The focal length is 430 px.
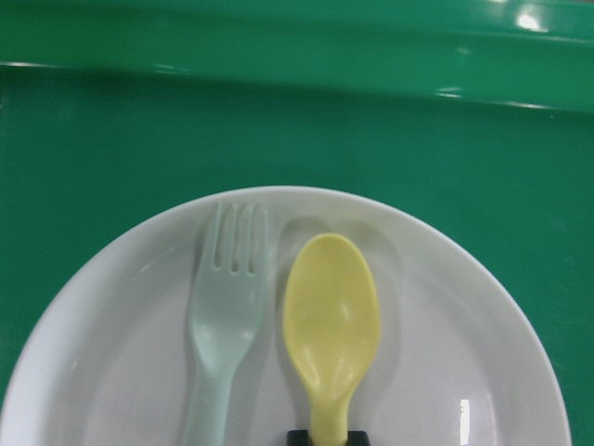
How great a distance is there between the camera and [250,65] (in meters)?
0.156

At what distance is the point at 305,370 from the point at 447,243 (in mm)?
64

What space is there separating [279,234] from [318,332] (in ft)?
0.120

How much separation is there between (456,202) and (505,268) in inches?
1.23

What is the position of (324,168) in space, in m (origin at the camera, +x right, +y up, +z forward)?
(0.010, 0.022, 0.164)

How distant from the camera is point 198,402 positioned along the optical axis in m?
0.152

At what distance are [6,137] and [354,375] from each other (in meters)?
0.155

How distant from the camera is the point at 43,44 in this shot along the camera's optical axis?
152 mm

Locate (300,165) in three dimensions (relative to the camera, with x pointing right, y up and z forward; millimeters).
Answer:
(1, 23, 164)

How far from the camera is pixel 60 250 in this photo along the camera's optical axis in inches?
6.40

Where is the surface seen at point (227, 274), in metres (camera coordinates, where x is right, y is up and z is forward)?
(-0.025, -0.017, 0.154)

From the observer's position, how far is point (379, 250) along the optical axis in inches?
6.13

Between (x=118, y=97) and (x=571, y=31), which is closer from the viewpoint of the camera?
(x=571, y=31)

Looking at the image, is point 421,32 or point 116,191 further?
point 116,191

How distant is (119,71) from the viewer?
161 mm

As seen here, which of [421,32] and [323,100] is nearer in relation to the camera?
[421,32]

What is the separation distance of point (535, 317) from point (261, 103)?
13.2 cm

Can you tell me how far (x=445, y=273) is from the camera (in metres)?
0.152

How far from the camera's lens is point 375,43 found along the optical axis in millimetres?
147

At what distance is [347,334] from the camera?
5.80 inches

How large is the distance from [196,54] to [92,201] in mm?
67
